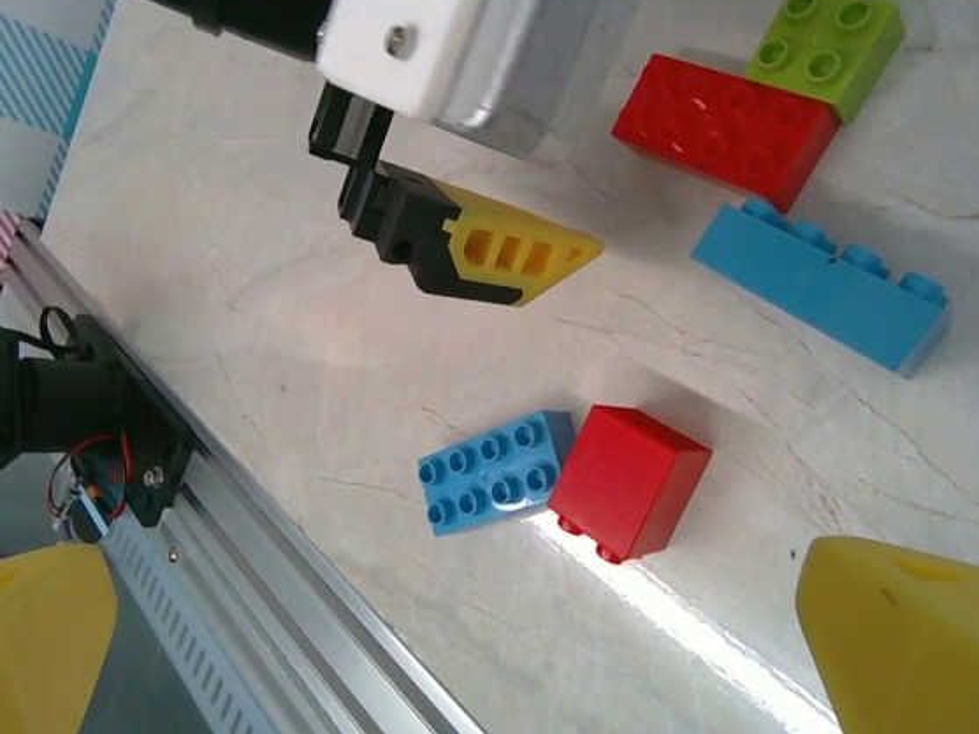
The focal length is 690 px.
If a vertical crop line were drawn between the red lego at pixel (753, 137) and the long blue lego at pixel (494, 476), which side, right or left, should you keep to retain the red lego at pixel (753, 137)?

right

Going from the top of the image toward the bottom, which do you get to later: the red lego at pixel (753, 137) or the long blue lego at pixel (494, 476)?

the long blue lego

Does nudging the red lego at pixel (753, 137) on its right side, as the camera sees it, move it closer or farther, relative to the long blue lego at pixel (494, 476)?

closer

